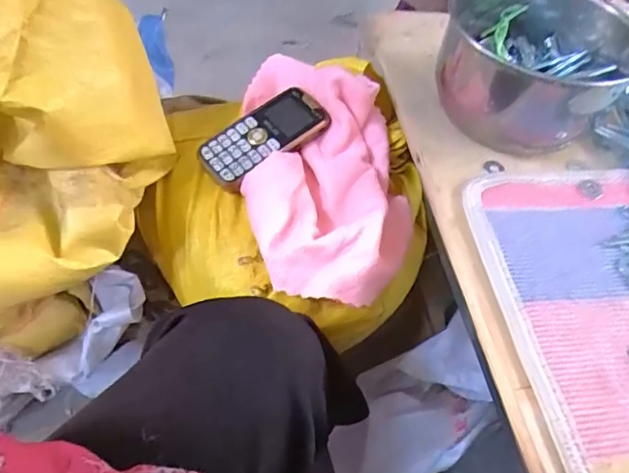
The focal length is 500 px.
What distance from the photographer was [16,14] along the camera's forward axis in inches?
13.94

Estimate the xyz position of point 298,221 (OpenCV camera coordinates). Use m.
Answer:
(-0.014, -0.013, 0.438)

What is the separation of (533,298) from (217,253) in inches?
10.30

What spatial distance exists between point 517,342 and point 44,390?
1.420ft

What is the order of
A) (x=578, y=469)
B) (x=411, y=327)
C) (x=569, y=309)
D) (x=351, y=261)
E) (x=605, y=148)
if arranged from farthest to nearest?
1. (x=411, y=327)
2. (x=605, y=148)
3. (x=351, y=261)
4. (x=569, y=309)
5. (x=578, y=469)

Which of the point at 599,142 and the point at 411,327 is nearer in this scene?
the point at 599,142

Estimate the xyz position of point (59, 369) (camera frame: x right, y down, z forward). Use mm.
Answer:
(-250, 130, 491)

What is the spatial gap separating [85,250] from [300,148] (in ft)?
0.701

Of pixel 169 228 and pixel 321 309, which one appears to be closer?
pixel 321 309

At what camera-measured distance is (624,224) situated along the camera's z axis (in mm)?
407

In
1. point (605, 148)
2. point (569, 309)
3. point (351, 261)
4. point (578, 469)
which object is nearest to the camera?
point (578, 469)

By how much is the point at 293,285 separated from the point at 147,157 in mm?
184

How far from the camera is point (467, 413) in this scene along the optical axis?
0.543 meters

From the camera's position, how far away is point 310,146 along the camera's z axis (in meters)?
0.489

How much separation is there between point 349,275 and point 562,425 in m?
0.183

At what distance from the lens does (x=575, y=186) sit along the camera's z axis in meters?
0.432

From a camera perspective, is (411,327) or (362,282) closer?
(362,282)

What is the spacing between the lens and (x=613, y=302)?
36.0 centimetres

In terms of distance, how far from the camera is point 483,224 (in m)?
0.391

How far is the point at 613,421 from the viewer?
0.304 metres

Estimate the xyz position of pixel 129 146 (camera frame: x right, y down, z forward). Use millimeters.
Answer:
(-162, -79, 438)

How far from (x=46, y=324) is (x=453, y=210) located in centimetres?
40.7

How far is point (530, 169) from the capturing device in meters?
0.440
